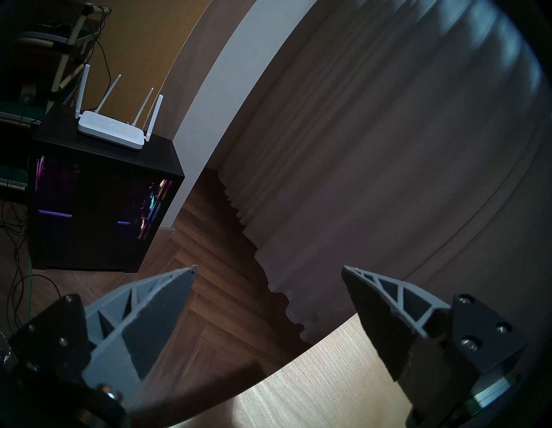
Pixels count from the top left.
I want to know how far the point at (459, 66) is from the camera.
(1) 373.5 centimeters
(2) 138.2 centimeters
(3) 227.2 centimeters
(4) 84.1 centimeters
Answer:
(4) 84.1 centimeters
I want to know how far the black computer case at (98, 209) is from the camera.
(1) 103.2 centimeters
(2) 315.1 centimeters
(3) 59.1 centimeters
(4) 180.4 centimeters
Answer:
(3) 59.1 centimeters
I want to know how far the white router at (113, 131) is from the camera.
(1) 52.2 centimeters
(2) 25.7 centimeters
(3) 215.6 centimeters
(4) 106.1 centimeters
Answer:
(1) 52.2 centimeters
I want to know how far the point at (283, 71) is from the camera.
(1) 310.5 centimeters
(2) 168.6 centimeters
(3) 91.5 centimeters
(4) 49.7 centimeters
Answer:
(2) 168.6 centimeters
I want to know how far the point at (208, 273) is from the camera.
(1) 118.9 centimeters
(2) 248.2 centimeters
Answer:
(1) 118.9 centimeters
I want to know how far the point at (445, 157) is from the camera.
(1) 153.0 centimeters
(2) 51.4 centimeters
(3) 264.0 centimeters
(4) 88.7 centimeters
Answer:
(4) 88.7 centimeters
